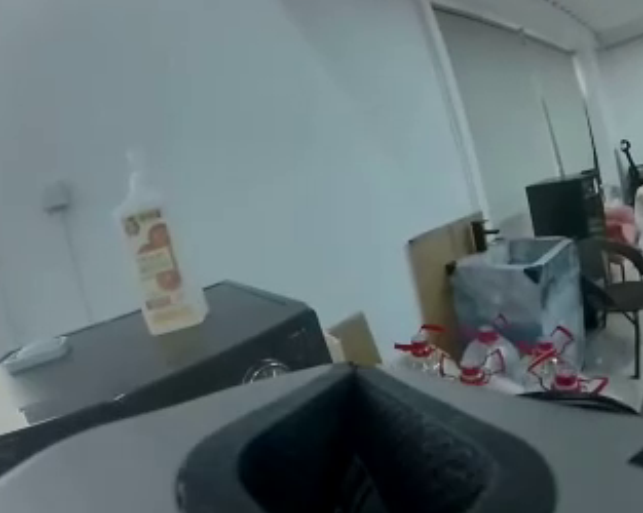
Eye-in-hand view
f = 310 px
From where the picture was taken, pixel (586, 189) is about 61.8 inches away.
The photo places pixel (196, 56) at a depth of 40.7 inches.
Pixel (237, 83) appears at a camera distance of 43.9 inches.
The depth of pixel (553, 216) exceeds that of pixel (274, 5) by 24.8 inches.
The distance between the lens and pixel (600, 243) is 59.4 inches.
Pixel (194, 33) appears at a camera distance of 40.0 inches.
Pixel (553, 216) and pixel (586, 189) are 11.3 inches apart.
